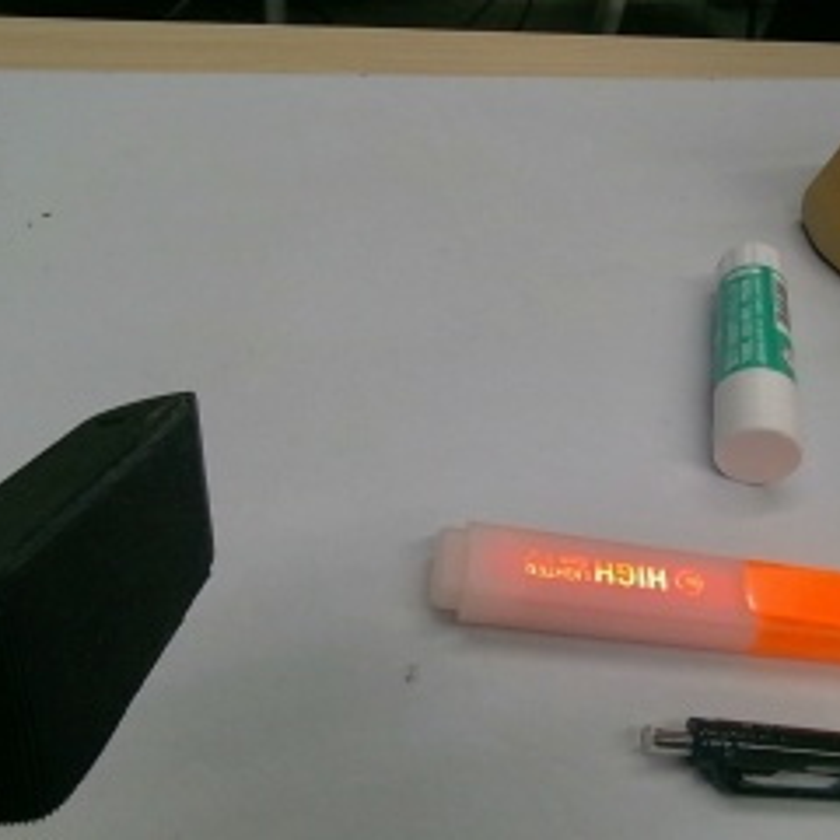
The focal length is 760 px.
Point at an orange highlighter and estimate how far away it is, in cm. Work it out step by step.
Position in the image: (663, 589)
Opposite edges: (660, 646), (671, 552)
Size in pixels = sqrt((671 - 660)^2 + (646 - 552)^2) = 95 px
Physical size ≈ 2.4 cm
Depth = focal length * physical size / size in pixels = 760 * 2.4 / 95 = 19.2 cm
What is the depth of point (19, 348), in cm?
21.7
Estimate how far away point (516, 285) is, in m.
0.278
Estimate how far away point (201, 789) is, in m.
0.154
